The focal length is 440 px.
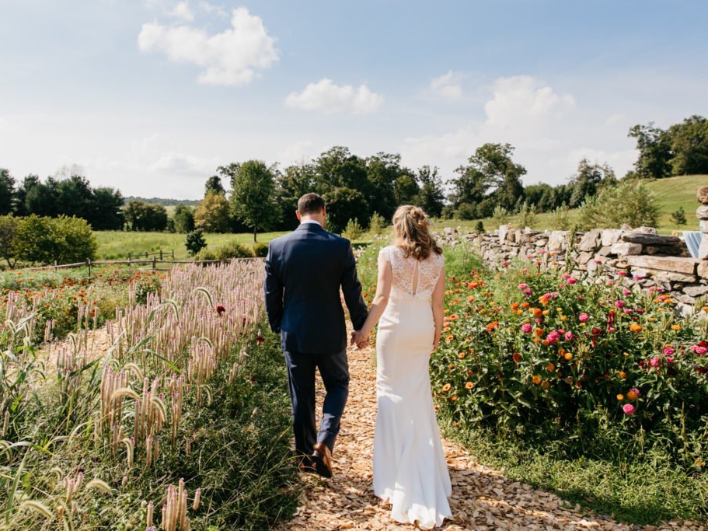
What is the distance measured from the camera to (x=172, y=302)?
3.45 metres

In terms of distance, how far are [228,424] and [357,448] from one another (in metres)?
1.31

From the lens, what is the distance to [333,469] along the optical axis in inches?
139

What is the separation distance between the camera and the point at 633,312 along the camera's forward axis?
3932 mm

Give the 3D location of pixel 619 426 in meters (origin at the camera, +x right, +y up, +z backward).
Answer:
(2.14, -1.29, -3.46)

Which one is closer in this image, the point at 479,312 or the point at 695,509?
the point at 695,509

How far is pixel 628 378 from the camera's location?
356cm

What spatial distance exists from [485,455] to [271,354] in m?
2.84

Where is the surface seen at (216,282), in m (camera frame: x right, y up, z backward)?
(-2.28, -0.28, -7.30)

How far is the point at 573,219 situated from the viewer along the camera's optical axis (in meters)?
23.3

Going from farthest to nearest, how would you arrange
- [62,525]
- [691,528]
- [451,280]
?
[451,280]
[691,528]
[62,525]

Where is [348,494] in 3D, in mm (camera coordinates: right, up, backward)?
(-37, -1660, -3160)

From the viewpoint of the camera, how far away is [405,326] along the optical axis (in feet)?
10.8

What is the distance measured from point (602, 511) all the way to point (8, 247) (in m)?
28.7

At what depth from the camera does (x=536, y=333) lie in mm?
3639

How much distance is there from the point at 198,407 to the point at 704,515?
3513 mm

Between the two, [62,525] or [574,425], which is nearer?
[62,525]

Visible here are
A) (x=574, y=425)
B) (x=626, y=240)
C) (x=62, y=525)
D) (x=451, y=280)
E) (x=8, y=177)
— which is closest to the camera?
(x=62, y=525)

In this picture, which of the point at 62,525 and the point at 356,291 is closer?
the point at 62,525

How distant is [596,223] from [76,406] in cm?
1546

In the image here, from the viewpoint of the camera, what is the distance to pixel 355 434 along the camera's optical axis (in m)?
4.23

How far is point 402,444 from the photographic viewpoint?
3.16 meters

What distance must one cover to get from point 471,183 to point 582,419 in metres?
54.3
